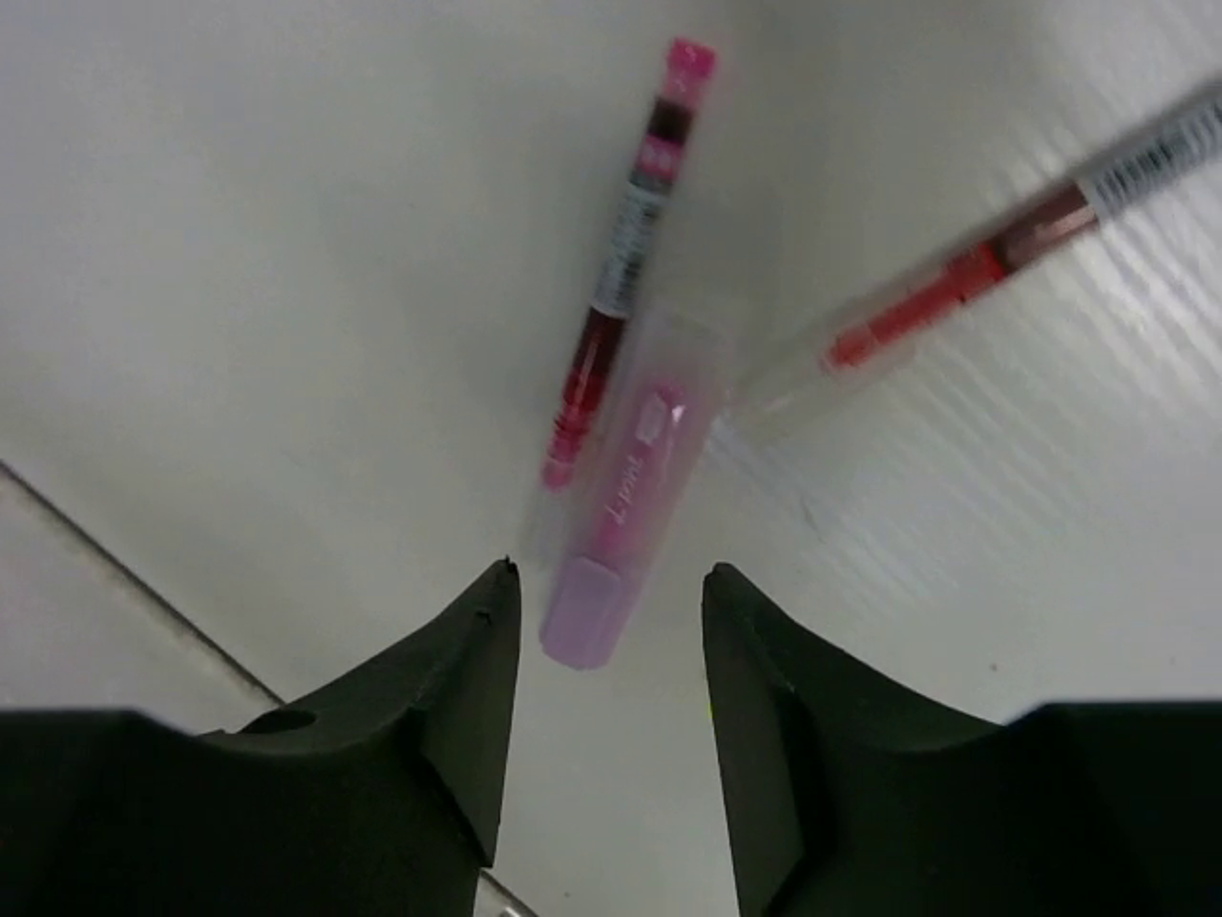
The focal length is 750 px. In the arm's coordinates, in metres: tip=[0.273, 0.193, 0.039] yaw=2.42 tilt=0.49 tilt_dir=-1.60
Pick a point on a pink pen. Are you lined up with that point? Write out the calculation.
Pink pen: at (669, 409)
Going straight down, the gripper lands at: (679, 457)
Offset right in the image ≈ -0.003 m
Offset up in the image ≈ 0.014 m
Image right, in the arm's axes = (cos(yaw), sin(yaw)) = (cos(2.42), sin(2.42)) = (-0.751, 0.661)
Image up, in the arm's axes = (-sin(yaw), cos(yaw)) = (-0.661, -0.751)
Move = offset right * image right + offset up * image up = -0.003 * (-0.751, 0.661) + 0.014 * (-0.661, -0.751) = (-0.007, -0.012) m
New position = tip + move = (0.273, 0.193) + (-0.007, -0.012) = (0.266, 0.181) m
Length of the move = sqrt((-0.007)^2 + (-0.012)^2) = 0.014 m
Lined up (within 0.02 m)? 0.014 < 0.02, so yes
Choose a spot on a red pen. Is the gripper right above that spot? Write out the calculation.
Red pen: at (850, 348)
Going straight down, the gripper lands at: (679, 457)
Offset right in the image ≈ 0.038 m
Offset up in the image ≈ 0.034 m
Image right, in the arm's axes = (cos(yaw), sin(yaw)) = (cos(2.42), sin(2.42)) = (-0.751, 0.661)
Image up, in the arm's axes = (-sin(yaw), cos(yaw)) = (-0.661, -0.751)
Move = offset right * image right + offset up * image up = 0.038 * (-0.751, 0.661) + 0.034 * (-0.661, -0.751) = (-0.051, 0.000) m
New position = tip + move = (0.273, 0.193) + (-0.051, 0.000) = (0.222, 0.193) m
Length of the move = sqrt((-0.051)^2 + 0.000^2) = 0.051 m
Lined up (within 0.02 m)? 0.051 >= 0.02, so no
